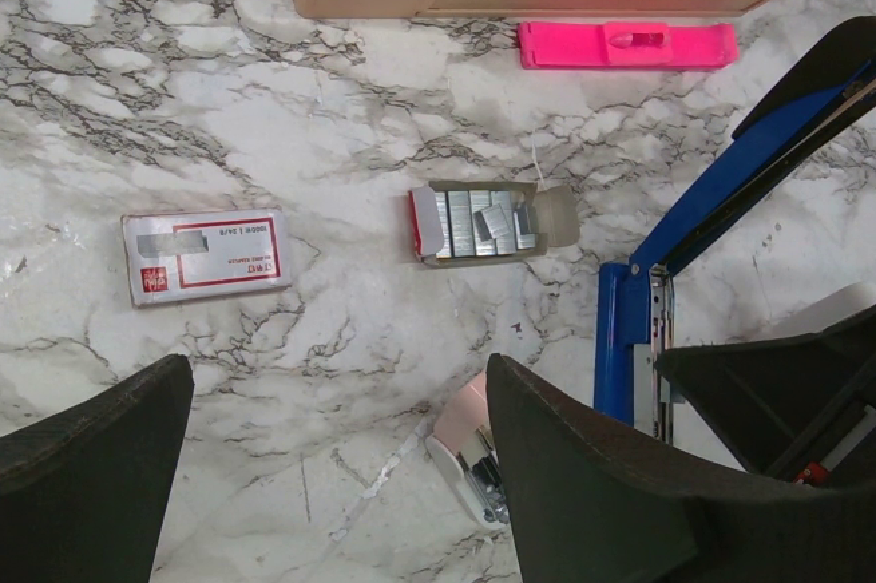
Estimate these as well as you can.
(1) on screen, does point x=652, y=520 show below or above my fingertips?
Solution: Below
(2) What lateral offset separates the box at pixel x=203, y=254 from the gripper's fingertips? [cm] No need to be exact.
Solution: Left by 6 centimetres
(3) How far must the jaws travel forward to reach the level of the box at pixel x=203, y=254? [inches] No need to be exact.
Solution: 4 inches
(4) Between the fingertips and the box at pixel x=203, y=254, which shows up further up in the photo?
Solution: The box at pixel x=203, y=254
